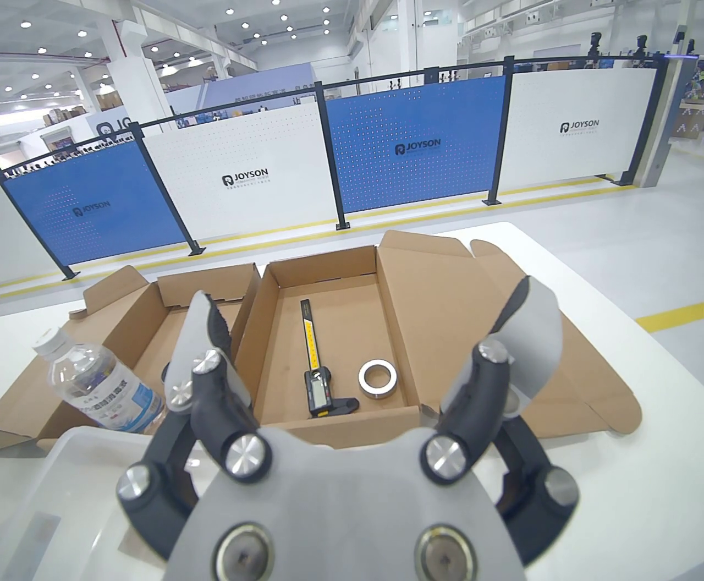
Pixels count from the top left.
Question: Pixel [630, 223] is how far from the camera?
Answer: 185 centimetres.

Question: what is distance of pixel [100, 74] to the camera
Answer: 338 centimetres.

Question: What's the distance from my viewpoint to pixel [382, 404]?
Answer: 33 centimetres.

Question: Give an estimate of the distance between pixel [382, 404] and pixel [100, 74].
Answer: 568 centimetres.

